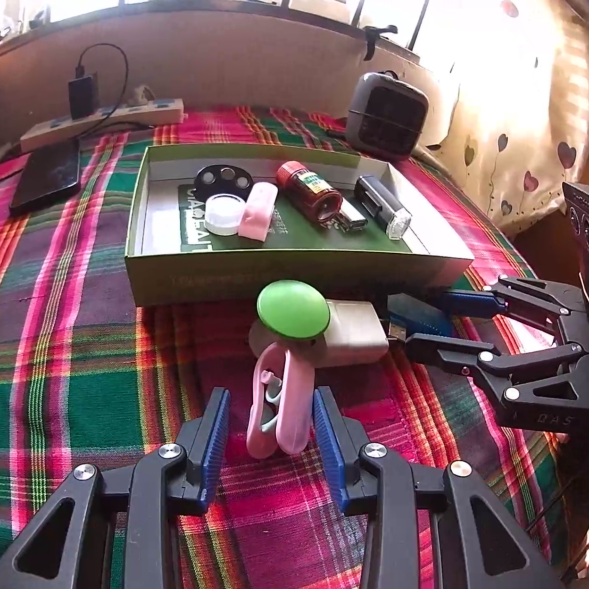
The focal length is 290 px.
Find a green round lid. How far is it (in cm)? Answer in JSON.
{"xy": [294, 309], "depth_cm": 12.7}
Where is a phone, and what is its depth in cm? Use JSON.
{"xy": [46, 179], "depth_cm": 19.6}
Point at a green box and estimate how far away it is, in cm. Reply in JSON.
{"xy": [294, 272], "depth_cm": 15.1}
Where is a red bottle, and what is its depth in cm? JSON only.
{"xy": [308, 189], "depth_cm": 19.8}
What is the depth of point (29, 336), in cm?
12.3
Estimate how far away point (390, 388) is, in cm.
14.7
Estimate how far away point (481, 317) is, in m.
0.162
